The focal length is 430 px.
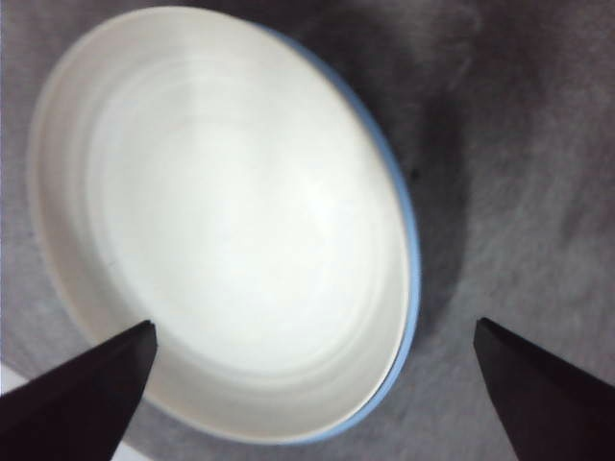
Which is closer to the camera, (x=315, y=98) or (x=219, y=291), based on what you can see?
(x=315, y=98)

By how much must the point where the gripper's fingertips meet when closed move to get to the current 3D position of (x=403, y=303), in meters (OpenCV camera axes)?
(0.033, 0.000, 0.046)

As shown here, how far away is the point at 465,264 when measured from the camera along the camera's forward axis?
173 millimetres

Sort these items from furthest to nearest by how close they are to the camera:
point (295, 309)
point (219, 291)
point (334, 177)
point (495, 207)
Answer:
point (219, 291) → point (295, 309) → point (334, 177) → point (495, 207)

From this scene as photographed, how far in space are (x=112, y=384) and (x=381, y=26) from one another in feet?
0.484

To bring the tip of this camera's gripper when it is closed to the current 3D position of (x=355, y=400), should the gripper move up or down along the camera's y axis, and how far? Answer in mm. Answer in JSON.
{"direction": "down", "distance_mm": 47}

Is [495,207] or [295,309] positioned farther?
[295,309]

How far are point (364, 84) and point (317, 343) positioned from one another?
125 mm

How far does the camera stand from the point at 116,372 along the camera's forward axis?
0.336 feet

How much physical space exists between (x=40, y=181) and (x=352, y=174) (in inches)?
6.98

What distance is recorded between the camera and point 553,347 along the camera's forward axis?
165 millimetres

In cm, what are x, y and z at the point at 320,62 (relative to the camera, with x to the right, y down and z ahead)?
(0.2, -6.8, 17.6)

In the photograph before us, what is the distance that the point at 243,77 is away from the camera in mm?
193

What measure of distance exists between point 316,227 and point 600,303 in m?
0.113

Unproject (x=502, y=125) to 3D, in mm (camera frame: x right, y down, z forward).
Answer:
(66, -37, 153)

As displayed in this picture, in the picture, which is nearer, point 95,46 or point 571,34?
point 571,34

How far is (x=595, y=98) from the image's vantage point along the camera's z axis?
0.138 metres

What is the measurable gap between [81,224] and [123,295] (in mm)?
49

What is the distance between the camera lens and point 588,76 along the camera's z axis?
0.451ft

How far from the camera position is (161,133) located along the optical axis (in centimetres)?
22.1

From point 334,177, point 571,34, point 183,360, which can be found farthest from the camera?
point 183,360

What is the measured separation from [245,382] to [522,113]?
19.4cm

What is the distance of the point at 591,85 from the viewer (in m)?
0.138

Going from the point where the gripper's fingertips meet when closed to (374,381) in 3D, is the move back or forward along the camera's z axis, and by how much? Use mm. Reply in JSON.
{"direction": "forward", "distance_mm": 63}

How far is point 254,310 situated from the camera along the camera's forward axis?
23.4cm

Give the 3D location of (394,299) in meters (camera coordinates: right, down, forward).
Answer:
(0.033, 0.029, 0.178)

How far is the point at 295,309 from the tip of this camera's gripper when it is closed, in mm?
98
